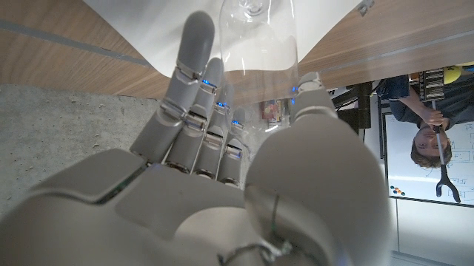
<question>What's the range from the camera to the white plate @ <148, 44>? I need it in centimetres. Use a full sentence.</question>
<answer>The white plate @ <148, 44> appears at a camera distance of 17.6 centimetres.</answer>
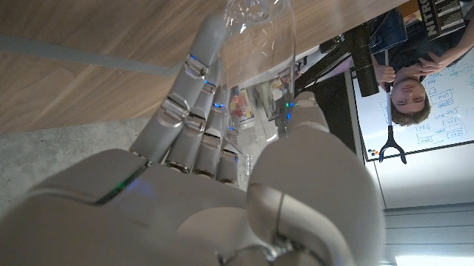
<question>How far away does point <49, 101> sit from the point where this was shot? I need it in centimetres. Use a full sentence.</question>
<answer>Relative to the camera, point <49, 101> sits at a depth of 19.2 centimetres.</answer>
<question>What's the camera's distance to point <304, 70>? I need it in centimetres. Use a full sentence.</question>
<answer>The z-distance from the camera to point <304, 70> is 67.8 centimetres.</answer>
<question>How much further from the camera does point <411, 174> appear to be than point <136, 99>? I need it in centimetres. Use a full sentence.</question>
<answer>The depth of point <411, 174> minus the depth of point <136, 99> comes out to 141.5 centimetres.</answer>
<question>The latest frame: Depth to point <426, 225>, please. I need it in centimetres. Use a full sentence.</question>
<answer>Point <426, 225> lies at roughly 154.6 centimetres from the camera.</answer>
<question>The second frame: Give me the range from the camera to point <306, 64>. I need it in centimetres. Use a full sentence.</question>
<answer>The estimated depth of point <306, 64> from the camera is 66.5 centimetres.</answer>
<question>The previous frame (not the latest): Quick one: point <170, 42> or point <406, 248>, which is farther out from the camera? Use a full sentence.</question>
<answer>Given point <406, 248> and point <170, 42>, the farther one from the lens is point <406, 248>.</answer>
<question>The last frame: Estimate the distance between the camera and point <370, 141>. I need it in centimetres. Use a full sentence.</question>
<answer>The range from the camera to point <370, 141> is 158.9 centimetres.</answer>
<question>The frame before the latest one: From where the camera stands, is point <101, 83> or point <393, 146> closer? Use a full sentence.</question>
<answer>Between point <393, 146> and point <101, 83>, the nearer to the camera turns out to be point <101, 83>.</answer>
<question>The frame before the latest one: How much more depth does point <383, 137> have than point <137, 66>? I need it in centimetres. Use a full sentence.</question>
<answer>Behind point <137, 66>, at a greater camera distance, sits point <383, 137>, by 136.1 centimetres.</answer>
